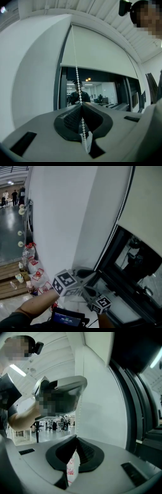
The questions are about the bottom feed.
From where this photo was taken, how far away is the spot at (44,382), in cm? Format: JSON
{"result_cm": 10.4}

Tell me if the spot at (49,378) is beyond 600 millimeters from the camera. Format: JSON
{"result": true}

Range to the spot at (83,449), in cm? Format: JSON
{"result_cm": 8.0}

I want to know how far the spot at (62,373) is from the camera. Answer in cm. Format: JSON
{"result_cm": 129.6}

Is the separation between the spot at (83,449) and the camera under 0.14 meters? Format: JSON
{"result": true}

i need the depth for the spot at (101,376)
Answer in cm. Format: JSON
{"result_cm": 23.1}

